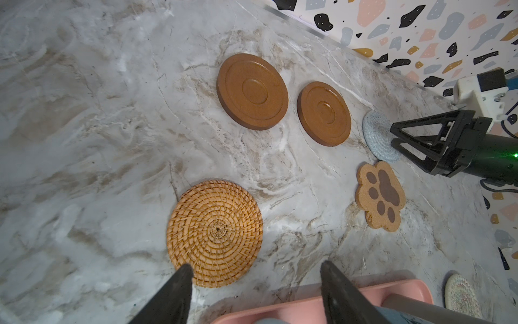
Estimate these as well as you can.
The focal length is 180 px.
Measured sideways from the fingers, the position of the rattan coaster at pixel column 214, row 230 is 0.045 m left.
Distance from the claw tips to the wooden disc at pixel column 251, row 87 is estimated at 0.231 m.
In the camera picture, the jaws need to travel toward the pink tray at pixel column 299, row 312 by going down.
To be in line with the pink tray at pixel column 299, row 312, the fingertips should slide 0.053 m right.
The forward offset of the pink tray at pixel column 299, row 312 from the gripper's fingertips along the approach axis is 0.060 m.
